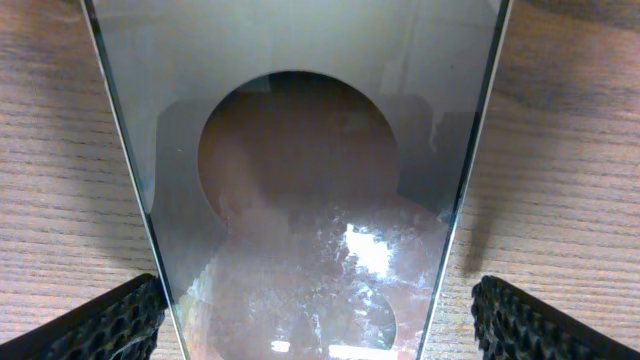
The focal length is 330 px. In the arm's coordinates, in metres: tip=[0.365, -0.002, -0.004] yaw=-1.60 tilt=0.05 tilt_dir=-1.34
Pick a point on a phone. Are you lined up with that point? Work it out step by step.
Phone: at (298, 106)
Going straight down, the gripper lands at: (319, 295)
Gap right in the picture ~ -0.005 m
Gap up in the picture ~ 0.055 m
Picture right, in the arm's axes = (cos(yaw), sin(yaw)) = (cos(-1.60), sin(-1.60)) = (-0.029, -1.000)
Picture up, in the arm's axes = (-sin(yaw), cos(yaw)) = (1.000, -0.029)
Move = gap right * picture right + gap up * picture up = -0.005 * (-0.029, -1.000) + 0.055 * (1.000, -0.029) = (0.055, 0.003) m
Target = tip + move = (0.365, -0.002) + (0.055, 0.003) = (0.420, 0.001) m
Distance to move = sqrt(0.055**2 + 0.003**2) = 0.055 m
Lined up (within 0.02 m)? 0.055 >= 0.02, so no
